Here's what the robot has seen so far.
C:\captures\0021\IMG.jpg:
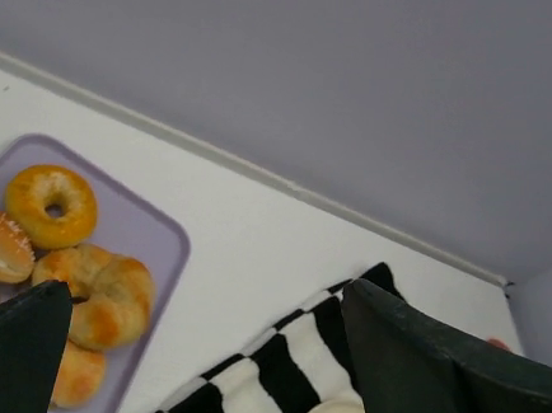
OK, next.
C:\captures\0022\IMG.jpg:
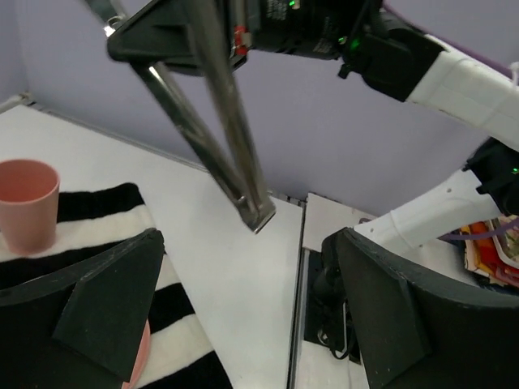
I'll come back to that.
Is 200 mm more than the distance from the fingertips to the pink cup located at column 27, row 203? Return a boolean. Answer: False
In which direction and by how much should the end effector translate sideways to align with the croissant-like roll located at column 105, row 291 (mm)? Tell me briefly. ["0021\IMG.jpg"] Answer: 98 mm left or so.
